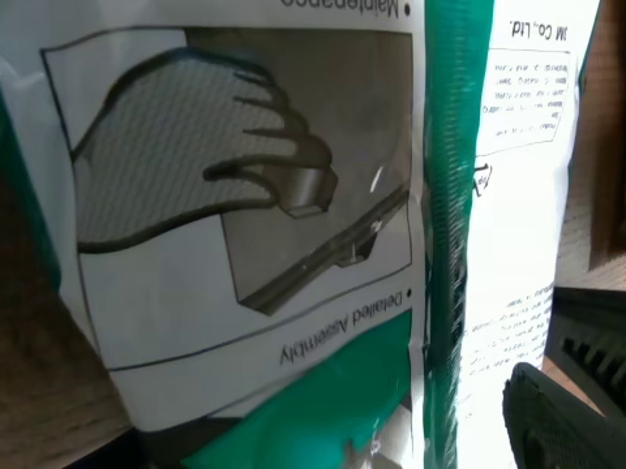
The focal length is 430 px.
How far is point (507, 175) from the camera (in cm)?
11.0
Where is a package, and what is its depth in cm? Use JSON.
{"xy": [201, 124], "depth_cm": 5.7}
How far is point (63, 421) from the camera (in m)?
0.078
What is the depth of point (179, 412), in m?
0.063
